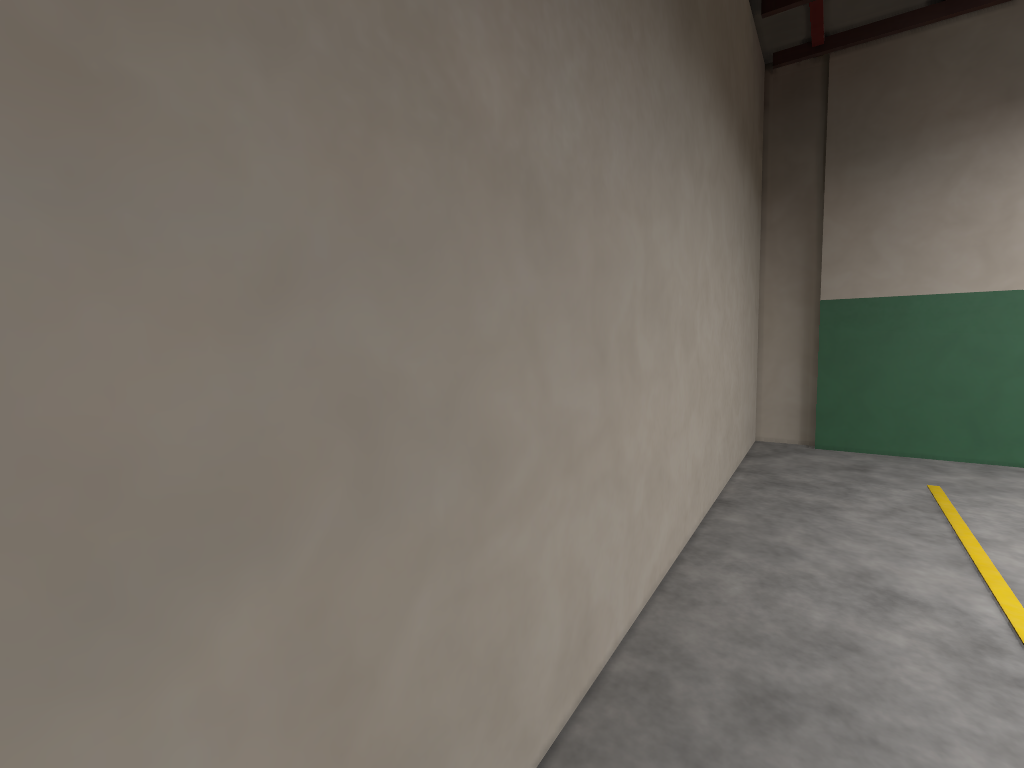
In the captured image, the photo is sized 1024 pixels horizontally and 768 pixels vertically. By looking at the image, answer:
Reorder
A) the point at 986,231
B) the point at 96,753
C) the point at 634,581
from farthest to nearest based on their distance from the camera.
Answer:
the point at 986,231, the point at 634,581, the point at 96,753

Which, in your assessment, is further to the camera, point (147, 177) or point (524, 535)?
point (524, 535)

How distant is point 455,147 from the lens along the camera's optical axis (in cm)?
105.7

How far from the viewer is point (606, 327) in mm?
1803

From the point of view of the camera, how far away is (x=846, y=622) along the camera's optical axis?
2.14 m

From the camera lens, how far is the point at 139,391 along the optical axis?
587 mm

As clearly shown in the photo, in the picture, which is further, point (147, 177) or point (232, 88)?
point (232, 88)

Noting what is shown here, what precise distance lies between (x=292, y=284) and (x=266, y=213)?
10.6cm

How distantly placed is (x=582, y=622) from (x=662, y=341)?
1.37 m

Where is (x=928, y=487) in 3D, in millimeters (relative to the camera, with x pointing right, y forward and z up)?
(3347, 3865, -832)

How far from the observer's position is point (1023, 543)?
2.87 metres

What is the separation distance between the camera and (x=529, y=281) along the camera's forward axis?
133.4 centimetres

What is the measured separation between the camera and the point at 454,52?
1044 millimetres

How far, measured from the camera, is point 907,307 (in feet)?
15.41

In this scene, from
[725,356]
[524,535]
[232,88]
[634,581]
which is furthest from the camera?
[725,356]

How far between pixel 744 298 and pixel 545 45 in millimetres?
3898

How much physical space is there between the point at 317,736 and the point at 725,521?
10.155ft

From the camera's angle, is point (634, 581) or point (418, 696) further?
point (634, 581)

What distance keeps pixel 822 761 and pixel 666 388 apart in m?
1.53

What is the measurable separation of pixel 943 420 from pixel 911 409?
0.26m

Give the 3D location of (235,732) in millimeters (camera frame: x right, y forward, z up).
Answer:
(-402, 699, -506)

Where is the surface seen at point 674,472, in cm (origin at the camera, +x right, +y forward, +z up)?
(90.8, 268.7, -49.4)

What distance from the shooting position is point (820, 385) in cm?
515.4
